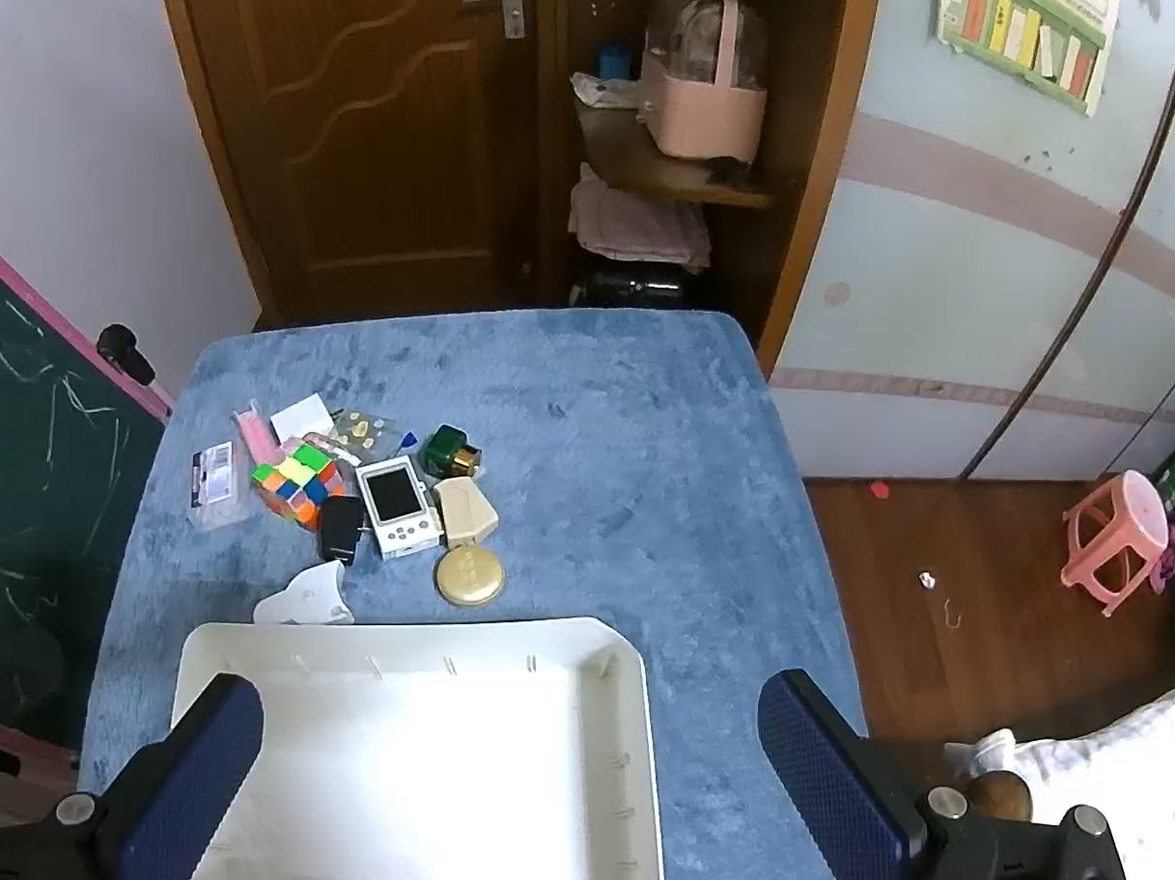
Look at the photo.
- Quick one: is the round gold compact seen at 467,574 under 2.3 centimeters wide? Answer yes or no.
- No.
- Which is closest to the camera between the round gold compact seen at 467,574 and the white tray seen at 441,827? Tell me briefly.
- Pretty sure it's the white tray.
